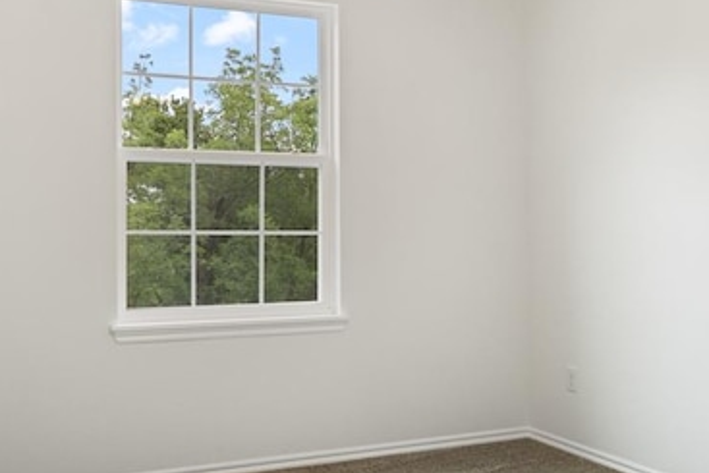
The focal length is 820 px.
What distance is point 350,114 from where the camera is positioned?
13.1 ft

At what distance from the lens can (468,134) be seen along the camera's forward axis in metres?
4.30

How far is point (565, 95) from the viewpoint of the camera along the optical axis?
420 cm

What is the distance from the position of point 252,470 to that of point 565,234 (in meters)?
1.93

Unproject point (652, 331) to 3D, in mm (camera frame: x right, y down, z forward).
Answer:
(1327, 421, 3714)

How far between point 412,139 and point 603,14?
1.10 meters

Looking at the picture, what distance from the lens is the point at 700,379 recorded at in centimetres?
348

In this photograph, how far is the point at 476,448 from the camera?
4184 mm

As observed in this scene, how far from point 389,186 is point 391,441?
1.26 metres

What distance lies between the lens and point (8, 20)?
3.36 metres

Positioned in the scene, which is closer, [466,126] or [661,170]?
[661,170]

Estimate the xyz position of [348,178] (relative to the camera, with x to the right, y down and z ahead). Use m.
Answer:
(-0.03, -0.28, 4.00)

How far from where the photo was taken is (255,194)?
3.91 m

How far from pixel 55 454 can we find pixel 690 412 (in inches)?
105

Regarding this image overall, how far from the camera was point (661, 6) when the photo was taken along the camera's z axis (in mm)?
3629

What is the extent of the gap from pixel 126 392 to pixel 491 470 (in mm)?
1685

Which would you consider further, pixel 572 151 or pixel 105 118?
pixel 572 151

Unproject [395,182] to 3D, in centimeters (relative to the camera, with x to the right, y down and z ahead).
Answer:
(20, -27, 412)

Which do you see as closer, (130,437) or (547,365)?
(130,437)

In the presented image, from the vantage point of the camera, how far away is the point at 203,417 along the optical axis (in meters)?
3.70

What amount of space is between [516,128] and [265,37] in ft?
4.74
